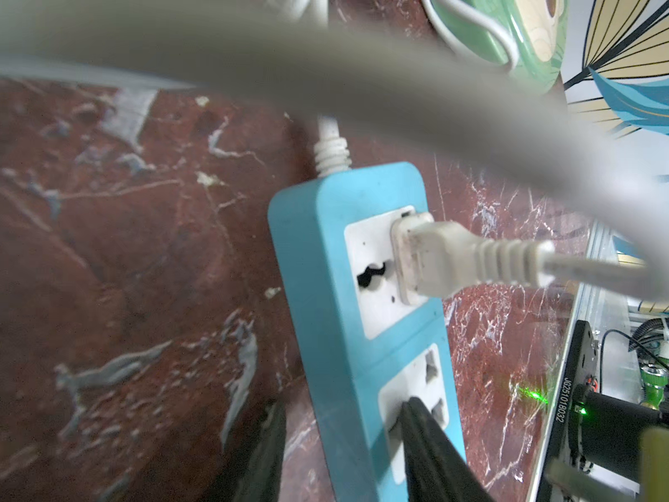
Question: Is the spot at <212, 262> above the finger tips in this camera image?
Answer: yes

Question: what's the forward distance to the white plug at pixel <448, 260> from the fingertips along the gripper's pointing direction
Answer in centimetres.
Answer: 1.0

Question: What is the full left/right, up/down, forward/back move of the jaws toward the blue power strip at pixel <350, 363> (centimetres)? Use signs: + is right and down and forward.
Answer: (+0.2, -2.3, -0.3)

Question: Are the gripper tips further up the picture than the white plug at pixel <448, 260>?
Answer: no

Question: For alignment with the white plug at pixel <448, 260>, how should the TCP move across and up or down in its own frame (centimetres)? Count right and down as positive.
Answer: (+3.1, -4.8)

